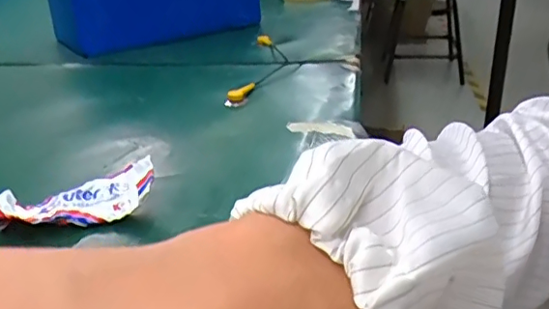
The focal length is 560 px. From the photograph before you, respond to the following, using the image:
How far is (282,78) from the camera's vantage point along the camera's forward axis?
603 millimetres

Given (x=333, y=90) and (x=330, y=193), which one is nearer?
(x=330, y=193)

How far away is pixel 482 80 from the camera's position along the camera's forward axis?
6.602 feet

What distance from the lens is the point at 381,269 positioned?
0.475ft

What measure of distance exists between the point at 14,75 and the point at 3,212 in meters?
0.35

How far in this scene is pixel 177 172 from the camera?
17.56 inches

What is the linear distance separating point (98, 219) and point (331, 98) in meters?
0.26

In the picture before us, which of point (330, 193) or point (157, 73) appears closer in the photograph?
point (330, 193)

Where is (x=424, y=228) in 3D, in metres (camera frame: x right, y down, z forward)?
(0.042, 0.021, 0.157)

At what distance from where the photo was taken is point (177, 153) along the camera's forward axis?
479mm

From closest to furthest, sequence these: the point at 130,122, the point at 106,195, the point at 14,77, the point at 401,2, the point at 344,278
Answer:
the point at 344,278, the point at 106,195, the point at 130,122, the point at 14,77, the point at 401,2

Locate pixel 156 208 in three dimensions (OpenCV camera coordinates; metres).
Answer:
(-0.087, 0.039, 0.413)

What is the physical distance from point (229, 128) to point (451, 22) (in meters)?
1.72

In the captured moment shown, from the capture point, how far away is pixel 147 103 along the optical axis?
1.819 feet

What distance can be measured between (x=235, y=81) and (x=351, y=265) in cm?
47.2

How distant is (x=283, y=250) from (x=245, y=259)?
11 millimetres

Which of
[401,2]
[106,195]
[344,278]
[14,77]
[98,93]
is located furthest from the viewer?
[401,2]

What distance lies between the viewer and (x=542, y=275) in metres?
0.25

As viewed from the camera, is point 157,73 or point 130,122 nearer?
point 130,122

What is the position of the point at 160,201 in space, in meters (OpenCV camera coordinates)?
(-0.085, 0.035, 0.420)

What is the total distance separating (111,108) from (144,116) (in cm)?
5.2

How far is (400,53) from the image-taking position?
7.577ft

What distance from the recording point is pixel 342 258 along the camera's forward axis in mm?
145
